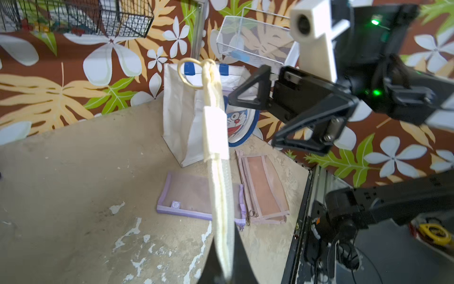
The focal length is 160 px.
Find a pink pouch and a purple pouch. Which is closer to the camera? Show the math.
Pink pouch: pixel (263, 189), depth ≈ 49.0 cm
Purple pouch: pixel (189, 194), depth ≈ 43.1 cm
Compare the depths: 43.1 < 49.0
Closer to the camera: purple pouch
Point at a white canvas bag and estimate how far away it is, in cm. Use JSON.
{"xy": [181, 123], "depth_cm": 46.7}
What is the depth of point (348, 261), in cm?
41.1
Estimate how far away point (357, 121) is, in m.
0.549
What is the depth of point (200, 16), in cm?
69.7
